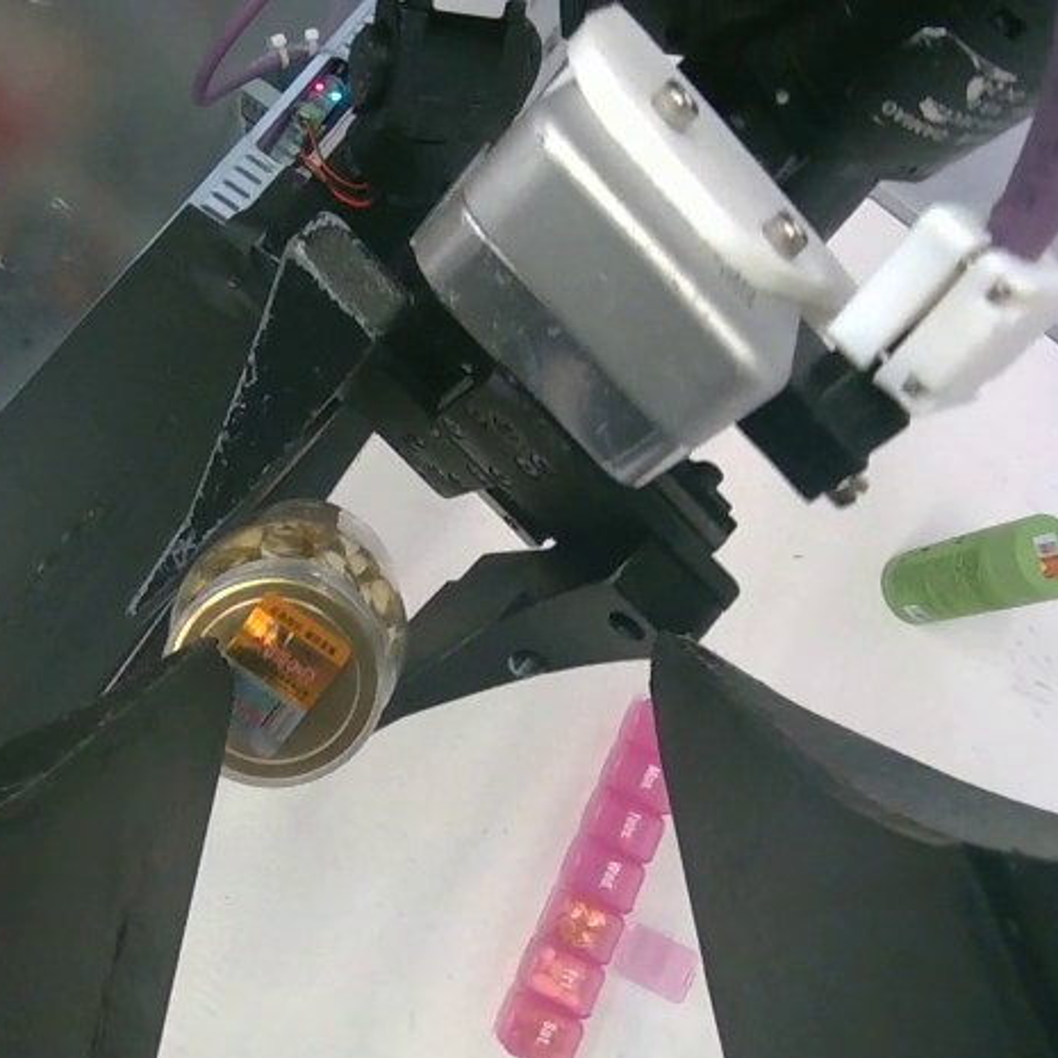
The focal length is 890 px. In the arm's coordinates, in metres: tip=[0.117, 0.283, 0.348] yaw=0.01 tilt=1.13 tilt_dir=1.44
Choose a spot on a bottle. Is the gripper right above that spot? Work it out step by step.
Bottle: pixel (287, 642)
Where the gripper would land: (404, 676)
Gap right in the picture ≈ -0.023 m
Gap up in the picture ≈ 0.005 m
Picture right, in the arm's axes = (cos(yaw), sin(yaw)) = (cos(0.01), sin(0.01)) = (1.000, 0.010)
Picture up, in the arm's axes = (-sin(yaw), cos(yaw)) = (-0.010, 1.000)
Move = gap right × picture right + gap up × picture up = -0.023 × (1.000, 0.010) + 0.005 × (-0.010, 1.000) = (-0.023, 0.005) m
Goal = tip + move = (0.117, 0.283) + (-0.023, 0.005) = (0.094, 0.288) m
Length of the move = √((-0.023)² + 0.005²) = 0.024 m
Lined up (within 0.02 m)? 0.024 ≥ 0.02, so no
